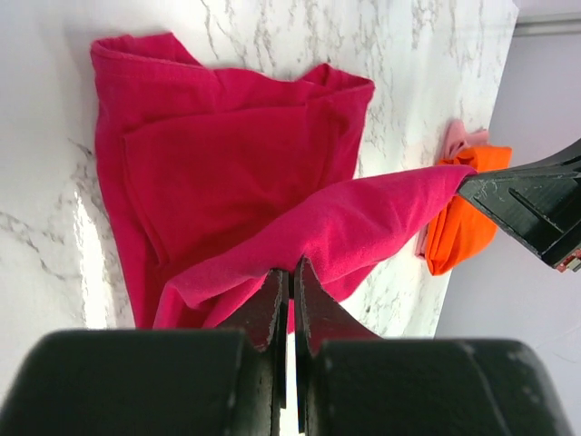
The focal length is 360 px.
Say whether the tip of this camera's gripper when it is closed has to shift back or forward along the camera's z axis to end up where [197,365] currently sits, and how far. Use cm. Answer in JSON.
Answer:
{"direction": "back", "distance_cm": 11.8}

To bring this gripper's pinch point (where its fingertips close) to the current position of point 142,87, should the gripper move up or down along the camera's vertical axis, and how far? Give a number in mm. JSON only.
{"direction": "up", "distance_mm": 87}

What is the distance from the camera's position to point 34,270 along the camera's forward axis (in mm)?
184

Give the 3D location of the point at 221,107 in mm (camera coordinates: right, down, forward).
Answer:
(-48, -72, 228)

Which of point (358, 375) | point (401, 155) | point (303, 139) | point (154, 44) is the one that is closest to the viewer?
point (358, 375)

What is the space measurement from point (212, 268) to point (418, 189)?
0.132 metres

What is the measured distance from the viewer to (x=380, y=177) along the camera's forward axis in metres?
0.218

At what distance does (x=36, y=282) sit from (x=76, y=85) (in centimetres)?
10.4

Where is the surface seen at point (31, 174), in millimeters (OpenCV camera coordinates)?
(-129, -22, 171)

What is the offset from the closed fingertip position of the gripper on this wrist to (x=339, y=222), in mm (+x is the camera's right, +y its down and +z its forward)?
(23, -17, 25)

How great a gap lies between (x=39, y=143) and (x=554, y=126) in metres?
0.802

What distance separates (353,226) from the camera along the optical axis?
0.178 meters

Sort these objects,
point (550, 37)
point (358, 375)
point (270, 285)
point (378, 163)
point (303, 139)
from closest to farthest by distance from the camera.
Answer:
point (358, 375) → point (270, 285) → point (303, 139) → point (378, 163) → point (550, 37)

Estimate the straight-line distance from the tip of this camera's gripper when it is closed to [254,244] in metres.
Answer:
0.019

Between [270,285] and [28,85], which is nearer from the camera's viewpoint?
[270,285]

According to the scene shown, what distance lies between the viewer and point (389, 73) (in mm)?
376

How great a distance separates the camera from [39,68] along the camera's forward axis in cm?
16.2

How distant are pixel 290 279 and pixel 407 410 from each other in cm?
9.1

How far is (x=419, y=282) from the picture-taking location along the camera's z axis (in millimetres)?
639

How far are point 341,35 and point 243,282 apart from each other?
9.66 inches

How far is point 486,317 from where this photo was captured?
2.609ft

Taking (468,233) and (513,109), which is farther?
(513,109)

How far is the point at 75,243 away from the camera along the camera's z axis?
195mm

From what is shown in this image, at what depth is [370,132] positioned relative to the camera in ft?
1.253

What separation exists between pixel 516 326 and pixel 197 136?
81.0 centimetres

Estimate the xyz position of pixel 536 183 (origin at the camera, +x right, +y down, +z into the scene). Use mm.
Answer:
(171, -25, 250)
